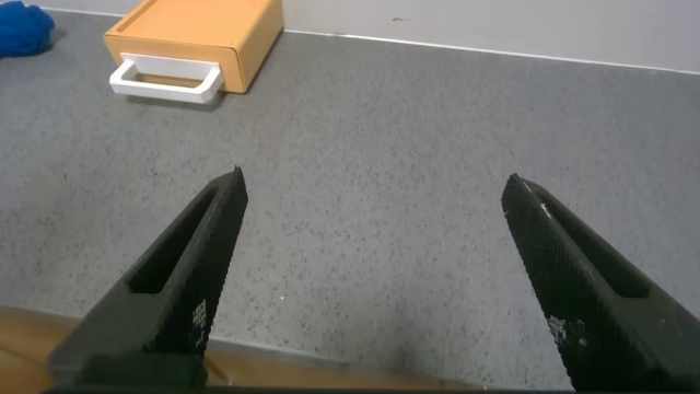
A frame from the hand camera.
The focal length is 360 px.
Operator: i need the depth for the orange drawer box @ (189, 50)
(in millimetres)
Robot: 490
